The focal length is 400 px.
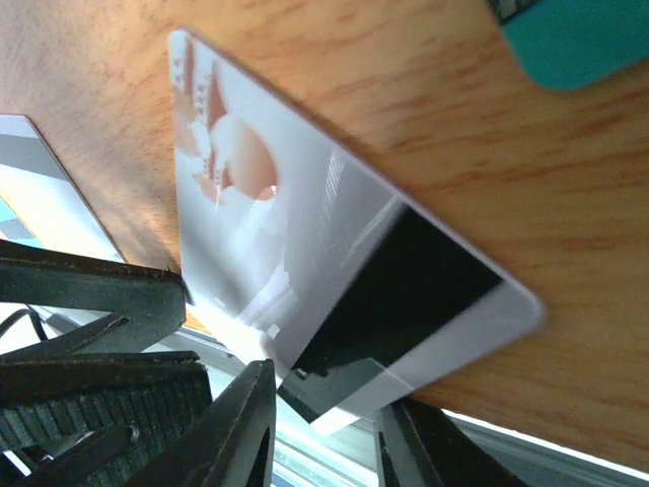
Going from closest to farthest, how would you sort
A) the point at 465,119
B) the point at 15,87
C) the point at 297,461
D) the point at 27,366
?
the point at 465,119, the point at 27,366, the point at 15,87, the point at 297,461

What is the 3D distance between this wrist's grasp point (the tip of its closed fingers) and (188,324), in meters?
0.055

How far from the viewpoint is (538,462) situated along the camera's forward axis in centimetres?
8.9

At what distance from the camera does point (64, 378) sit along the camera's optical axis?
2.47 inches

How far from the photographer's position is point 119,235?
0.376 ft

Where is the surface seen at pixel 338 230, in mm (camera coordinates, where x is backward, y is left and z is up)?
(-53, -2, 1)

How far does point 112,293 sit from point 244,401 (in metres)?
0.047

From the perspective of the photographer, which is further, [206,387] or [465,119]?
[206,387]

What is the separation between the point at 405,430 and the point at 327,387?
0.023 m

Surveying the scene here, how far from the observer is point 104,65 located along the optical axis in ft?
0.209

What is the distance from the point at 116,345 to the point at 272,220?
0.068 meters

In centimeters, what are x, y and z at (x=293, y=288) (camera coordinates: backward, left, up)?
(-6.9, 0.5, -0.8)

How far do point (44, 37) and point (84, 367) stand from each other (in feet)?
0.190

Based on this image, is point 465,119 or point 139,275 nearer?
point 465,119

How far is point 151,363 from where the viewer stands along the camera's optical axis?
72 millimetres

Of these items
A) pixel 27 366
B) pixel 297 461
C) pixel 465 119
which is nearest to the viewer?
pixel 465 119

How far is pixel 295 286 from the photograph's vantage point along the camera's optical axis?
0.068m

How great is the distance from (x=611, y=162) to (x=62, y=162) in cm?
11.9

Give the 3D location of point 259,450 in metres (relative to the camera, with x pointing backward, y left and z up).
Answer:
(-0.082, 0.013, -0.044)

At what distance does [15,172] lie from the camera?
0.455 feet

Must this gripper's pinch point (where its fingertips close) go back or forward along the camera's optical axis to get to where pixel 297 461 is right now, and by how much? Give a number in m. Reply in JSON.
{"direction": "forward", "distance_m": 0.059}

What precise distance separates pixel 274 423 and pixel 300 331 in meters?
0.034

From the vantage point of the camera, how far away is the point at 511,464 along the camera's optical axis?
93 mm

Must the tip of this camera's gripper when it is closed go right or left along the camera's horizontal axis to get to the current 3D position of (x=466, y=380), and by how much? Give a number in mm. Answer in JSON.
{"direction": "right", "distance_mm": 21}

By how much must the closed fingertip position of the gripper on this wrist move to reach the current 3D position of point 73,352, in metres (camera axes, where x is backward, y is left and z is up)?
(-0.003, 0.063, 0.006)

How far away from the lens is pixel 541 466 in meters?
0.089
